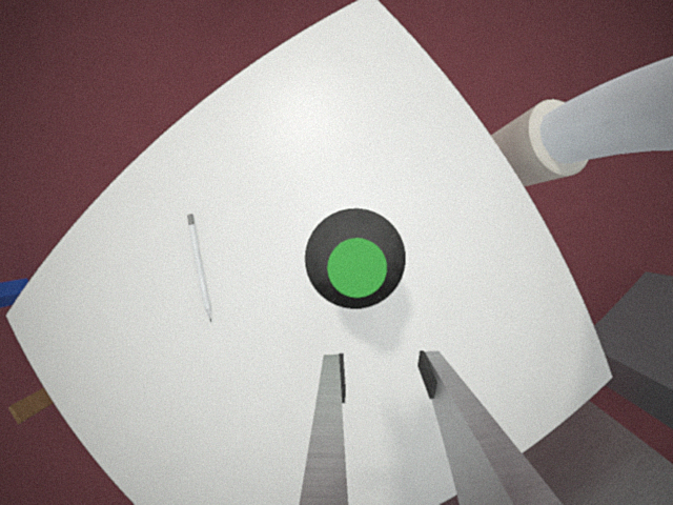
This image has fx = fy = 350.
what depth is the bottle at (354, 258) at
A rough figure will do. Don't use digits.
Eighteen centimetres
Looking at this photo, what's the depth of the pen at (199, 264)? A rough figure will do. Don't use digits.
Thirty-five centimetres
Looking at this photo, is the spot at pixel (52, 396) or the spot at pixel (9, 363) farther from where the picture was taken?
The spot at pixel (9, 363)
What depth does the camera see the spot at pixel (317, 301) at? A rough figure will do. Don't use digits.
Thirty-six centimetres
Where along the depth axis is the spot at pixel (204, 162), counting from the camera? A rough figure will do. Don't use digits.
Thirty-five centimetres
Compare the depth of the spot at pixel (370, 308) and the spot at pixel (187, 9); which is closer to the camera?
The spot at pixel (370, 308)
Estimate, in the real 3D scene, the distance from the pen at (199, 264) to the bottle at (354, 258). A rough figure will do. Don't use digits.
Twenty-four centimetres
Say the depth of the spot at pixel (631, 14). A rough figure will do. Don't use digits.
One hundred fifteen centimetres
